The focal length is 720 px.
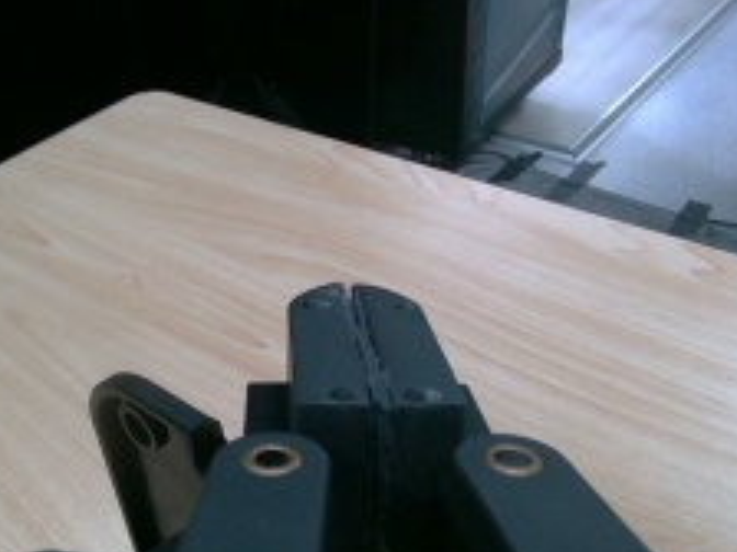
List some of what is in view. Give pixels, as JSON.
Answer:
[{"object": "jar", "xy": [149, 464]}]

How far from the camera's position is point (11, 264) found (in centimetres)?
41.6

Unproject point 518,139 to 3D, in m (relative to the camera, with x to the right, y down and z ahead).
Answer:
(0.356, -0.330, 1.801)

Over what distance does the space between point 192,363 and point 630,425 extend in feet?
0.653

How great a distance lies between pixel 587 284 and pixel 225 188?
9.21 inches

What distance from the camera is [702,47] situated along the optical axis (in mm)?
2150

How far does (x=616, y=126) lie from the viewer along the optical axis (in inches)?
71.78

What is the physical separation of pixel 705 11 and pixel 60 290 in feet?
8.054

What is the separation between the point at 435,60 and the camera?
1450 millimetres

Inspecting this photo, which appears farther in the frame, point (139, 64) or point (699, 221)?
point (699, 221)

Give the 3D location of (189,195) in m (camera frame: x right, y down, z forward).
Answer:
(-0.119, -0.053, 0.465)

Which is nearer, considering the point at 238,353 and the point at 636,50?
the point at 238,353

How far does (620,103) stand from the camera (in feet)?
6.307

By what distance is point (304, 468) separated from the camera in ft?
0.227

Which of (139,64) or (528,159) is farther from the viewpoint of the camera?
(528,159)

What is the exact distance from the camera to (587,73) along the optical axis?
2.070 meters

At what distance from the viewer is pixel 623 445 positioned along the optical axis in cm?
29.8

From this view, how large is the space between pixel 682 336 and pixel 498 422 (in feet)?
0.335
